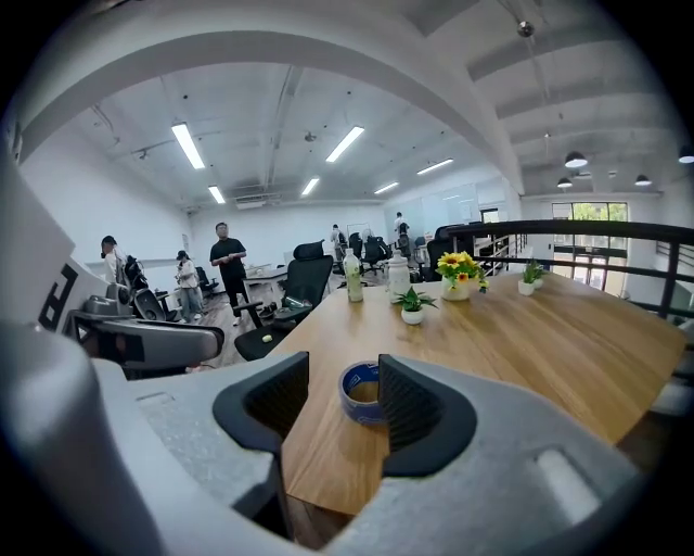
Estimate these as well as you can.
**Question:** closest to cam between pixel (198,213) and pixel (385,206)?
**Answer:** Pixel (198,213).

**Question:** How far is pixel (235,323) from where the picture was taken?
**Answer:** Around 2.49m.

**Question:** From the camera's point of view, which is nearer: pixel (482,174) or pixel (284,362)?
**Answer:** Pixel (284,362).

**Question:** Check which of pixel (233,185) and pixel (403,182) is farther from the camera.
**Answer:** Pixel (403,182).

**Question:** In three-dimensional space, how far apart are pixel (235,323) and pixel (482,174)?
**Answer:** Around 7.00m.

